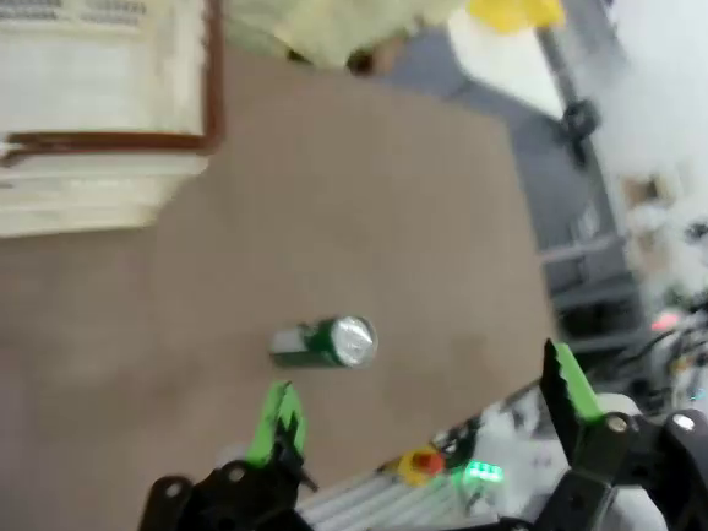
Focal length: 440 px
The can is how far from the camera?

I'd estimate 40.8 centimeters.

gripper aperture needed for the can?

4.8 centimeters, roughly.

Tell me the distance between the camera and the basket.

27.2 centimeters.

